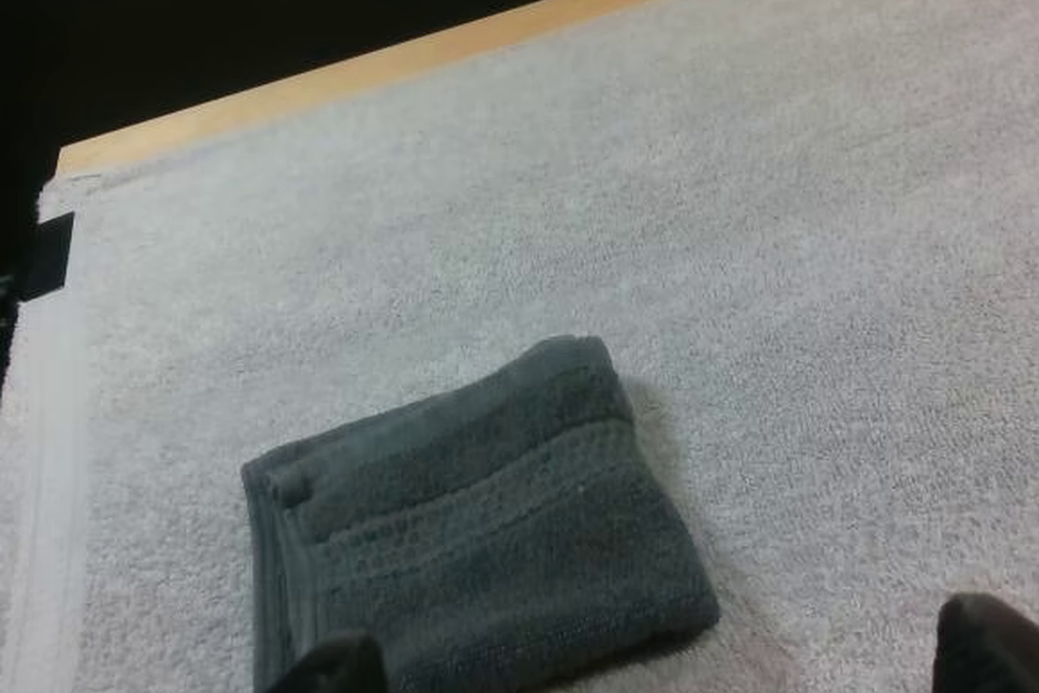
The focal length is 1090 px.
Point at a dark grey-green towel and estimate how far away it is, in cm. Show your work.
Location: (439, 489)
Edges: (255, 633), (651, 475)
Size in the image = √((651 − 255)² + (633 − 475)²) = 426 px
Physical size ≈ 13.7 cm
Distance from the camera = focal length × physical size ÷ size in the image = 1090 × 13.7 ÷ 426 = 35.1 cm
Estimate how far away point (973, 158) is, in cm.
44.0
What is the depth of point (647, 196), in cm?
46.8
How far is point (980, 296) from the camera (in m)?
0.396
